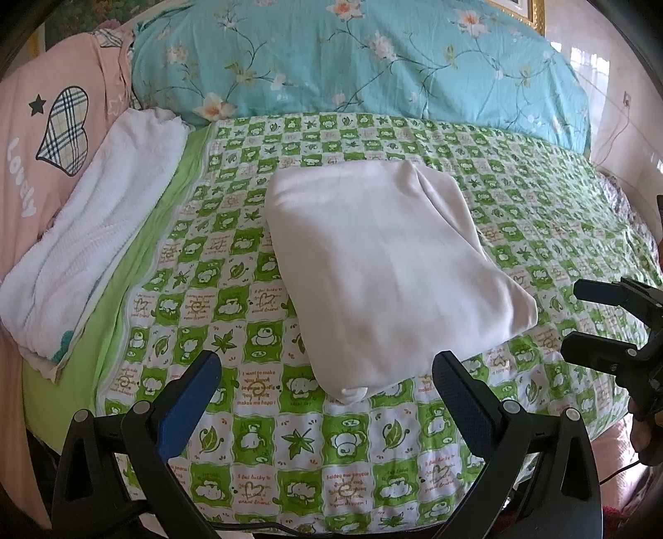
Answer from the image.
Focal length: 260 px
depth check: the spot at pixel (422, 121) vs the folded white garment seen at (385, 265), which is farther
Comparing the folded white garment seen at (385, 265) and the spot at pixel (422, 121), the more distant object is the spot at pixel (422, 121).

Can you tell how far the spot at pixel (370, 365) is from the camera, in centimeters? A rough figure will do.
Looking through the camera, the spot at pixel (370, 365) is about 17 centimeters away.

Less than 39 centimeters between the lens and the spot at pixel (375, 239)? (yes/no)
Yes

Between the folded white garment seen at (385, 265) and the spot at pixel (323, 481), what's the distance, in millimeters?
Going straight from the folded white garment seen at (385, 265) to the spot at pixel (323, 481) covers 197 millimeters.

